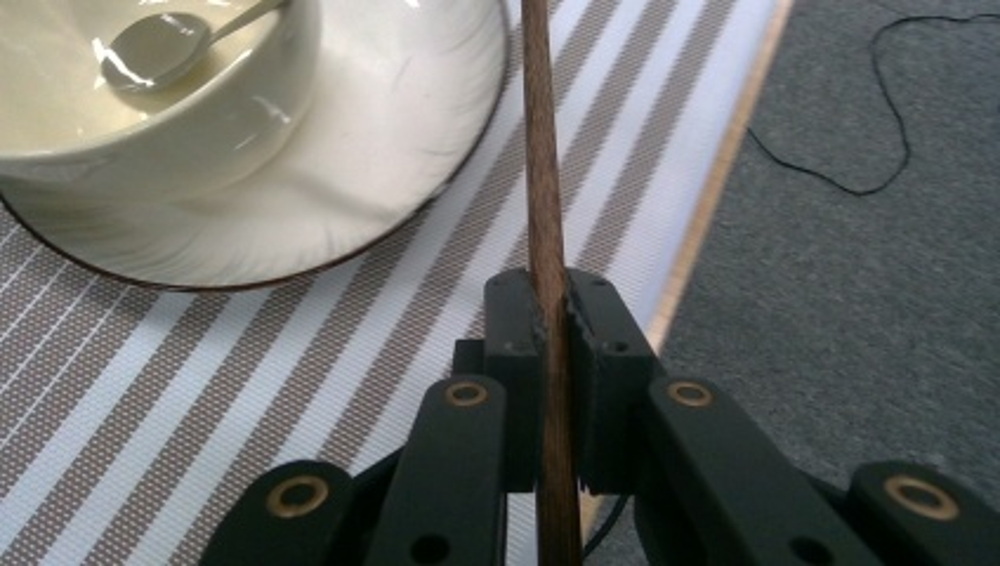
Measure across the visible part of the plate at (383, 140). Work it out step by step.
Real size ≈ 15.0 cm
Edge pixels: (100, 270), (505, 29)
Size in pixels = √((505 − 100)² + (270 − 29)²) = 471 px
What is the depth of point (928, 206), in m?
0.921
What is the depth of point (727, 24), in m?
0.224
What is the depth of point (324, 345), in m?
0.176
